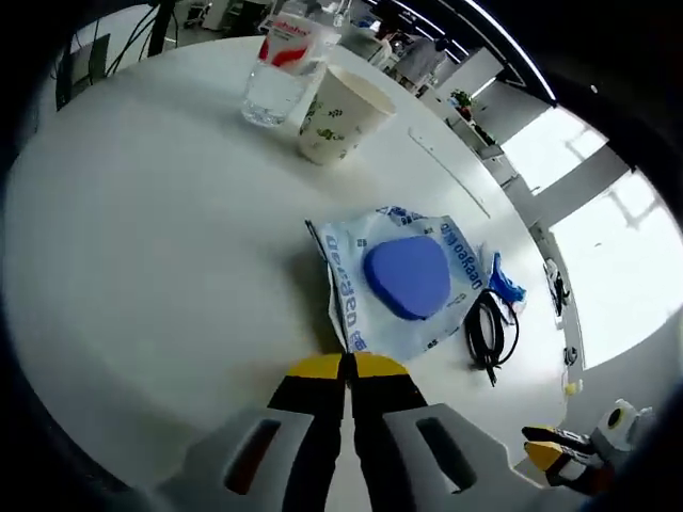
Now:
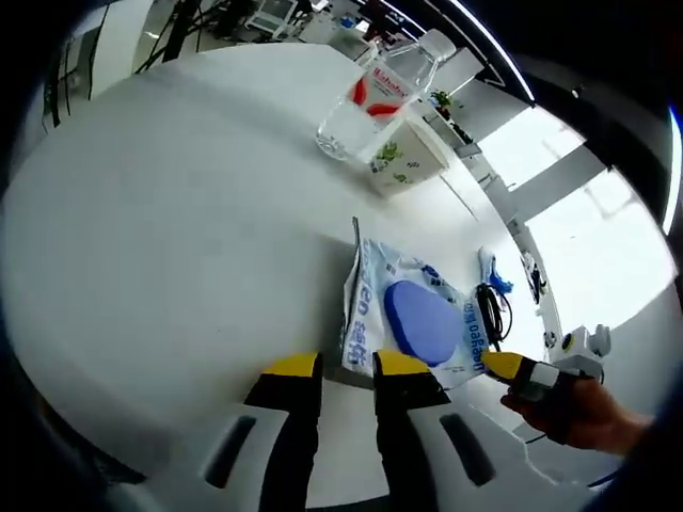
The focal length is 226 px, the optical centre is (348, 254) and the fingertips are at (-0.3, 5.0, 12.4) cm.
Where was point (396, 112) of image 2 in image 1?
[304, 56]
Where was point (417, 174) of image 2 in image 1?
[346, 125]
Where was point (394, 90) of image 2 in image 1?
[293, 32]
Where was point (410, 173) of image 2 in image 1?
[336, 125]
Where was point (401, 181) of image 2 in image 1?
[329, 139]
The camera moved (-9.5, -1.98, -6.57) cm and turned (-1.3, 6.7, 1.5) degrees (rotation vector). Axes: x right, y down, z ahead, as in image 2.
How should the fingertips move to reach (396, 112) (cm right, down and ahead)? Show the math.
Same point in image 1: (304, 56)
Lens distortion: too large to triangulate
Depth by eye: about 17.7 cm
Right of the camera: about 4.5 cm
Down from the camera: about -13.2 cm
Offset = (right, down, depth) - fingertips = (4.5, -13.2, 17.7) - (-0.3, 5.0, 12.4) = (4.8, -18.2, 5.3) cm
Between the fingers? no
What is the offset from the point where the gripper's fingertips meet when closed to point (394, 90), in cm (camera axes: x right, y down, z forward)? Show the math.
Same point in image 1: (293, 32)
Lens distortion: too large to triangulate
Depth by eye: about 15.6 cm
Right of the camera: about 4.1 cm
Down from the camera: about -14.4 cm
Offset = (right, down, depth) - fingertips = (4.1, -14.4, 15.6) - (-0.3, 5.0, 12.4) = (4.4, -19.4, 3.2) cm
Between the fingers? no
